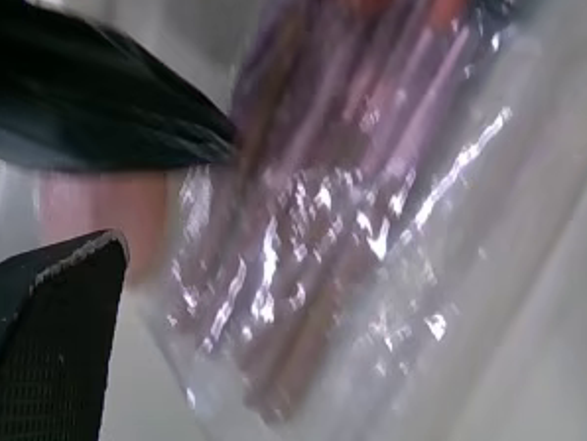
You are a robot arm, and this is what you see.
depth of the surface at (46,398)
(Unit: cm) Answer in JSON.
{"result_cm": 7}
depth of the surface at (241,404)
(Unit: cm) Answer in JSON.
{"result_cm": 18}
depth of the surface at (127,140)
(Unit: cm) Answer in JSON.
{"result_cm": 14}
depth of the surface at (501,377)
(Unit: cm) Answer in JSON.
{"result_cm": 12}
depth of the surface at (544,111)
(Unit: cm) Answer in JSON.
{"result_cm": 12}
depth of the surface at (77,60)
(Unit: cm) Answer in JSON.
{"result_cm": 15}
